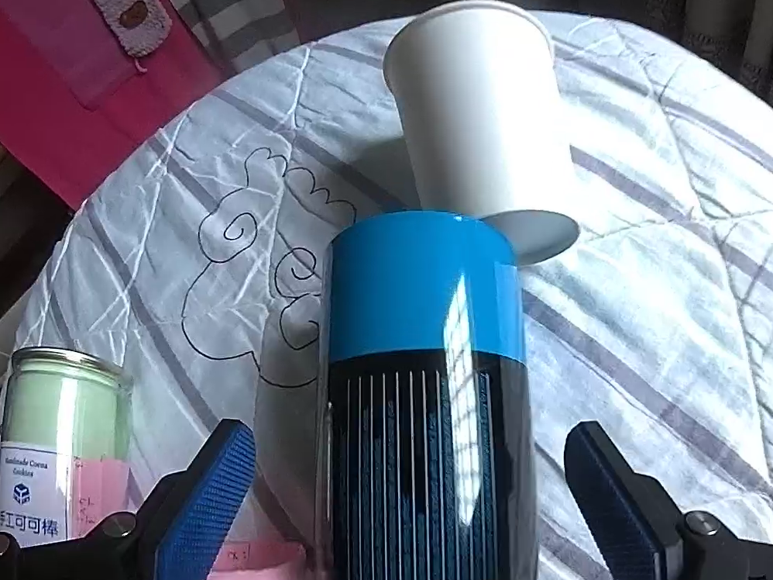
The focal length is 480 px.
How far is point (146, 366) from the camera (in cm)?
22.4
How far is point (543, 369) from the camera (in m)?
0.170
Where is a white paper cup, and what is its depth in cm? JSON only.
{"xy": [469, 68], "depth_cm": 15.7}
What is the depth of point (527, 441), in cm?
12.7
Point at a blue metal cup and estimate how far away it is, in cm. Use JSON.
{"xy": [426, 491], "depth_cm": 11.0}
